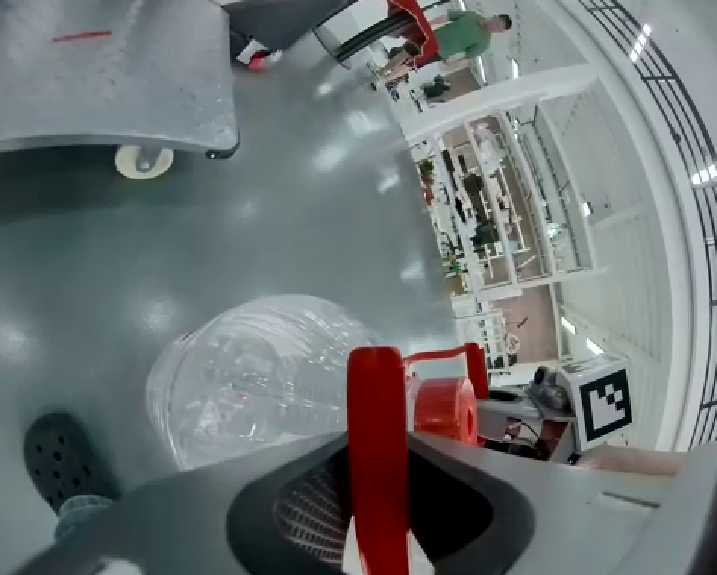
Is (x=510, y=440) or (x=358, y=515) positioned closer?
(x=358, y=515)

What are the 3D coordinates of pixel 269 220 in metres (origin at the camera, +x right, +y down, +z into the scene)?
(-0.276, -0.210, 0.694)

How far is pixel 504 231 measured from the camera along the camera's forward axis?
2.121 meters

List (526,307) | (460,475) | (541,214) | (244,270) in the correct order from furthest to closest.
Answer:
(526,307) → (541,214) → (244,270) → (460,475)

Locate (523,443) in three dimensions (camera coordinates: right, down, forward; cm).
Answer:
(14.9, 13.8, 14.6)

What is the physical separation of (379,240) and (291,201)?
63.2 centimetres

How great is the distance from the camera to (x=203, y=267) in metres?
0.493

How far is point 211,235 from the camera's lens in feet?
1.728

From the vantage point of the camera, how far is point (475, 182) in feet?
8.260

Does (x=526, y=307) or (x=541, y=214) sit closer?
(x=541, y=214)

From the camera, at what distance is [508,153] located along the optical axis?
2225 mm

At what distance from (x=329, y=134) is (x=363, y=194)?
0.376m

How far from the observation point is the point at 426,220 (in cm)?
248.3

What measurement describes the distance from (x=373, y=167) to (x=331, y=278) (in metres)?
1.074

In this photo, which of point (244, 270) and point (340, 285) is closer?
point (244, 270)

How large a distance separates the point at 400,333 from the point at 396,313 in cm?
11.6

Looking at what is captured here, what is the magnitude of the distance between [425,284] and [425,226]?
31.39 inches

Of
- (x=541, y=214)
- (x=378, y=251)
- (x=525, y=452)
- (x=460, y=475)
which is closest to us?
(x=460, y=475)

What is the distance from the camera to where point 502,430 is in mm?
156

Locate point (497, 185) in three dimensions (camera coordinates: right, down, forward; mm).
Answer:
(1473, -1150, 2177)

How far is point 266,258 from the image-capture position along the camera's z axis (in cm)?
65.1

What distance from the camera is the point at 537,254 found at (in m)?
2.182

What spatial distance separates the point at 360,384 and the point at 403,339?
1239mm
